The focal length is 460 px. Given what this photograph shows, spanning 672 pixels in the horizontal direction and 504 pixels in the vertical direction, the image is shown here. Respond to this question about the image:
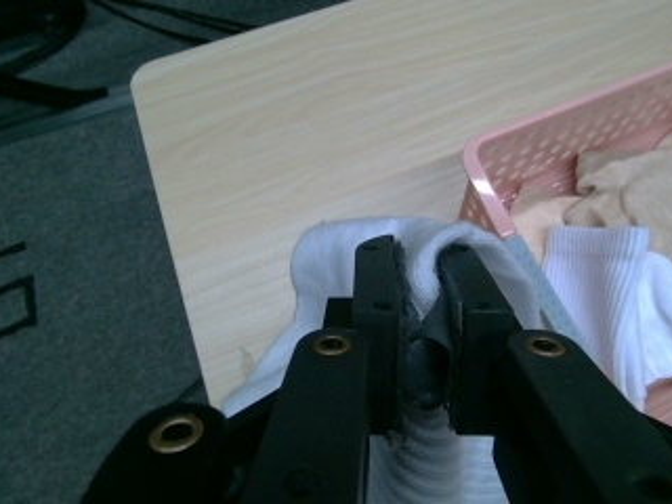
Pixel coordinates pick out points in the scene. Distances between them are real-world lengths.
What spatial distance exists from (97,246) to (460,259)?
1.154 m

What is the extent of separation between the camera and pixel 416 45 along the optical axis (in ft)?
1.354

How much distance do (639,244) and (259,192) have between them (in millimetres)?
269

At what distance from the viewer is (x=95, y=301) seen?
3.442ft

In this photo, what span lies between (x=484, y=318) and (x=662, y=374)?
27.0cm

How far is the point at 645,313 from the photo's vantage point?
276 mm

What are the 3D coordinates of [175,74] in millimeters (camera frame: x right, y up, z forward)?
(-144, 161, 423)

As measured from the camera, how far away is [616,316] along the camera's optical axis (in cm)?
25.8

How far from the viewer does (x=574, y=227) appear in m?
0.298

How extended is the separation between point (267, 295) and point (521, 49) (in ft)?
1.029

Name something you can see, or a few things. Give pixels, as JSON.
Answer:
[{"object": "white ribbed cotton sock", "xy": [347, 246]}]

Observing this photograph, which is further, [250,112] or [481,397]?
[250,112]

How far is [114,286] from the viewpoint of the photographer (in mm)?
1058

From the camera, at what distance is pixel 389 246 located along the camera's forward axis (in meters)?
0.118

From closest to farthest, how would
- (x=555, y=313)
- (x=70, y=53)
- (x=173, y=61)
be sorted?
1. (x=555, y=313)
2. (x=173, y=61)
3. (x=70, y=53)

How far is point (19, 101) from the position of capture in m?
1.291

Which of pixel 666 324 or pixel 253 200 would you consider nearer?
pixel 666 324

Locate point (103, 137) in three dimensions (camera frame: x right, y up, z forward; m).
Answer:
(-0.595, 0.296, 1.221)
